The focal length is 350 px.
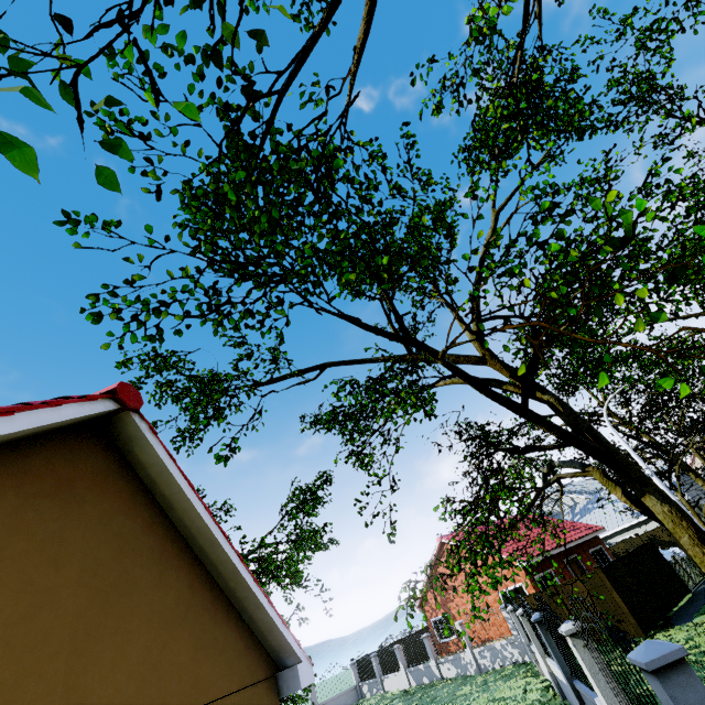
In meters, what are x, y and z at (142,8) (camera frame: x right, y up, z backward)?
(-0.98, 1.61, -1.65)

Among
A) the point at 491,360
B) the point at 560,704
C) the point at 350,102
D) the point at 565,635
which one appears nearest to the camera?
the point at 350,102

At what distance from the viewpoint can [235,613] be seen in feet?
13.8

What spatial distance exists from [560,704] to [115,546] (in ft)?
50.4

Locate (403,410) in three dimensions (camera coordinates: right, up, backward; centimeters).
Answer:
(113, -127, -775)

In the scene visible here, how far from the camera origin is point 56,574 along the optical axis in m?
2.51

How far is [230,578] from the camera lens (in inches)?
163

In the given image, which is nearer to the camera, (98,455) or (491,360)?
(98,455)

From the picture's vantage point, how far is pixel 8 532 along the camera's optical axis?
234 cm

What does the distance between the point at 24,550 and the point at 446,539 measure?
1057 inches

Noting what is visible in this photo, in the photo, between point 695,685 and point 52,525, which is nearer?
point 52,525

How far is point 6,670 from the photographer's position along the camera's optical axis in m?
2.04

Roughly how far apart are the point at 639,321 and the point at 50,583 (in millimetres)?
4735

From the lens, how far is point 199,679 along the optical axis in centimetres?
330

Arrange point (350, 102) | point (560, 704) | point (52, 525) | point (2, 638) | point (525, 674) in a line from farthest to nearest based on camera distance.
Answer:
point (525, 674), point (560, 704), point (350, 102), point (52, 525), point (2, 638)

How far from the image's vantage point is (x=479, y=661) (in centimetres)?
1917

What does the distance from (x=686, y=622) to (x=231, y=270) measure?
68.2 ft

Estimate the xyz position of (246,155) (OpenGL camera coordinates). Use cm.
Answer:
(-139, 256, -460)

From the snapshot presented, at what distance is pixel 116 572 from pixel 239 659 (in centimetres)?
199

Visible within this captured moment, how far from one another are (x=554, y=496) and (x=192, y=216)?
154 ft

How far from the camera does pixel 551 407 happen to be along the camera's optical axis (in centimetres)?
871

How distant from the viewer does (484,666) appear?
1892cm

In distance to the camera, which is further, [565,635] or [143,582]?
[565,635]
